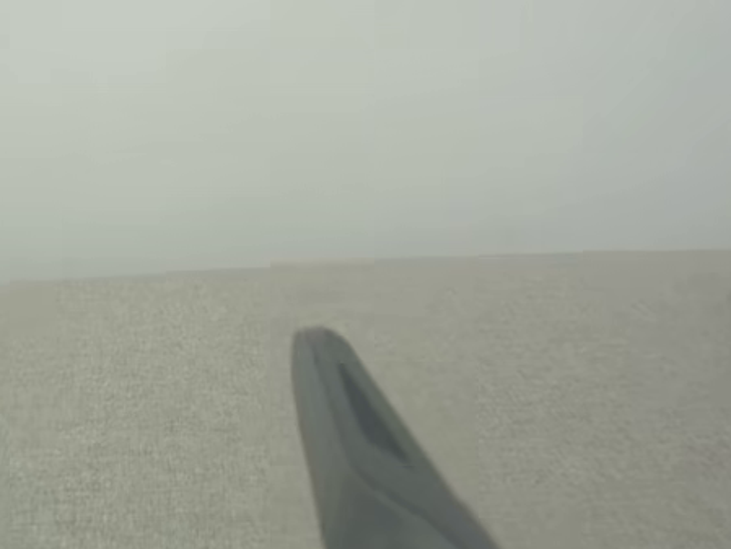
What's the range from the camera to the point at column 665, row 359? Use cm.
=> Looks like 40.7 centimetres.
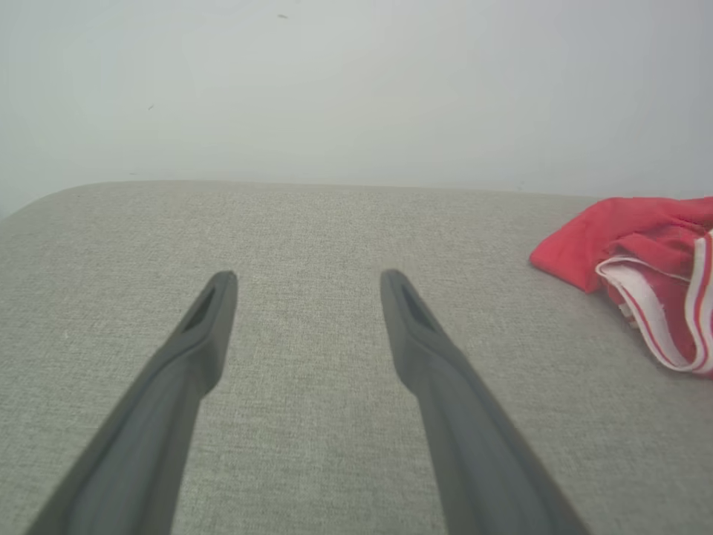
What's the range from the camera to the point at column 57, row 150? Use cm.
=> Looks like 55.7 centimetres.
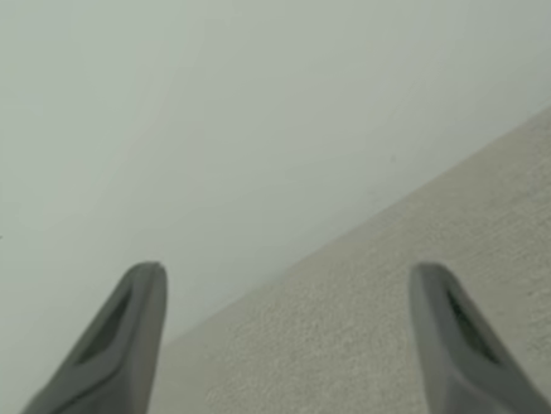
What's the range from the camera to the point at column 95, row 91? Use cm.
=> Looks like 63.3 centimetres.
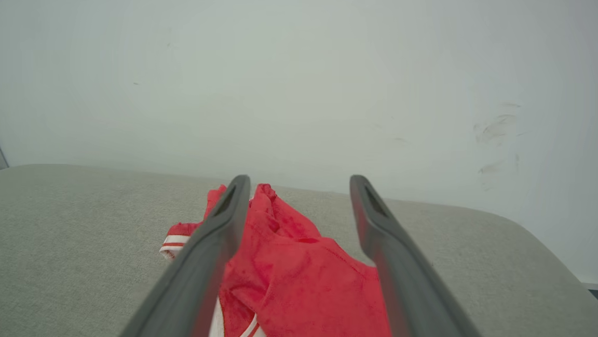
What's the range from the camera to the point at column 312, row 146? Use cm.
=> Looks like 61.9 centimetres.
